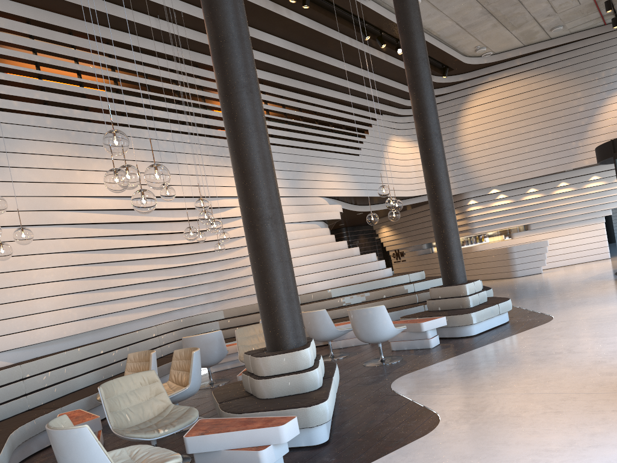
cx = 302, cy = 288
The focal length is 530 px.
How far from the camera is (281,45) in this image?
397 inches

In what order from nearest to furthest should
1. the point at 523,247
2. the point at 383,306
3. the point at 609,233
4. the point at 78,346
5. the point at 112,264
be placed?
the point at 383,306
the point at 78,346
the point at 112,264
the point at 523,247
the point at 609,233

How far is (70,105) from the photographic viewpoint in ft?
23.7

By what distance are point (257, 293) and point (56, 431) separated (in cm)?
216

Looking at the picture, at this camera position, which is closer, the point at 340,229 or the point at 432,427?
the point at 432,427

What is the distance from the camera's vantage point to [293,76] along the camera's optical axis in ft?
36.8

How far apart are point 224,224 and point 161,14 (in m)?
3.41

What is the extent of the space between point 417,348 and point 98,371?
4.37 m

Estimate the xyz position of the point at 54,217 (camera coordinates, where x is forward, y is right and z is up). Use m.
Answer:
(6.80, -3.17, 0.91)

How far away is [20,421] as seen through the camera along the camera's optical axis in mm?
5484

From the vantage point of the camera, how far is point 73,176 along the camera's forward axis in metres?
7.08

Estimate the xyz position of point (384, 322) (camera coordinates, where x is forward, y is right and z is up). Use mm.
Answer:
(6642, 1030, -415)

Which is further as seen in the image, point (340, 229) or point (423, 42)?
point (340, 229)

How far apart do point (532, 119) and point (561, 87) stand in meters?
1.03

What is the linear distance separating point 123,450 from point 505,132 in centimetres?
1444

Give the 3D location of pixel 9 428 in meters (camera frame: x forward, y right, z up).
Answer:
(5.22, -2.88, -1.37)

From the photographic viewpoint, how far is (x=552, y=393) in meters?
4.37

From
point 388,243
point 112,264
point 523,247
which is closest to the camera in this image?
point 112,264

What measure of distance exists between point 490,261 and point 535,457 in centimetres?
1369

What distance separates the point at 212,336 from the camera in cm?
731

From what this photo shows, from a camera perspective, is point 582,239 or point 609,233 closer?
point 582,239

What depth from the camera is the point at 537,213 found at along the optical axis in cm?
1584

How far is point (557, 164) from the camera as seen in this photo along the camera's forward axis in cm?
1457
